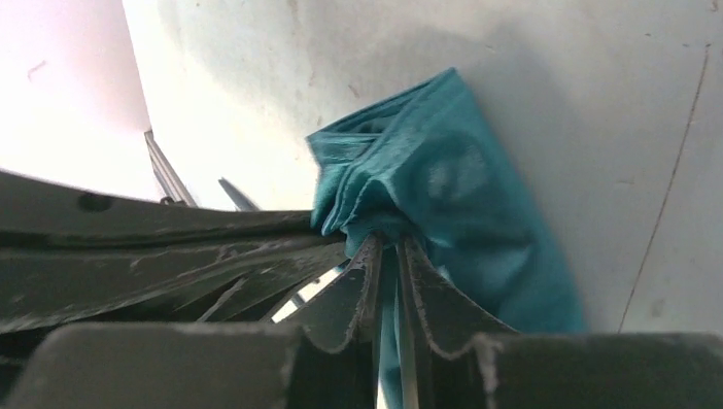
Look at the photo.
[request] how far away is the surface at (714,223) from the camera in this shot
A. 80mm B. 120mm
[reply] A. 80mm
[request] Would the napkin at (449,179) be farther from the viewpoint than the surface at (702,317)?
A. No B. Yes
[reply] B. Yes
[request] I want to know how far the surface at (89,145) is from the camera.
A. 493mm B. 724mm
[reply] B. 724mm
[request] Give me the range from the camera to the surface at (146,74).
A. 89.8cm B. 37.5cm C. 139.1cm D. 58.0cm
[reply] D. 58.0cm
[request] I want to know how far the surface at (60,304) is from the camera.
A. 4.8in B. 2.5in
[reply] A. 4.8in
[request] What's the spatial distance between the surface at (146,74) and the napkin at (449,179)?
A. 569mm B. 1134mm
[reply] A. 569mm
